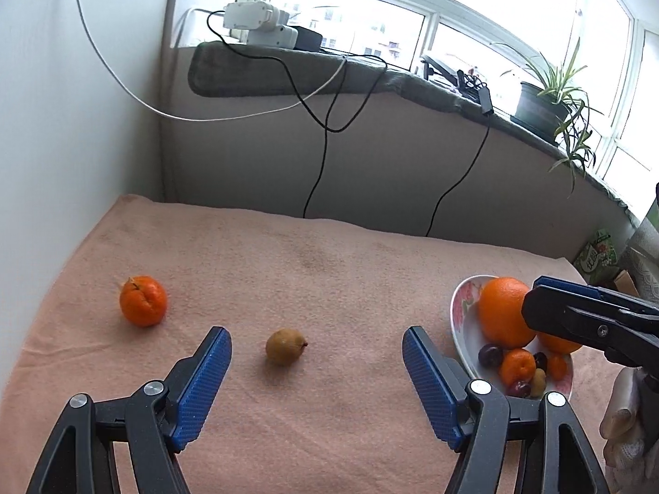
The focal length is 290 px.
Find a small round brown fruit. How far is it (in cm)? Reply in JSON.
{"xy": [284, 346], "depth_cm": 19.0}
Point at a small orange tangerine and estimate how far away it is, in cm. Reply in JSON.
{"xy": [143, 300], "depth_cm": 18.3}
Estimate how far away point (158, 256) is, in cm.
25.0
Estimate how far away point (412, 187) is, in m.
0.47
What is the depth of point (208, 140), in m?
0.40
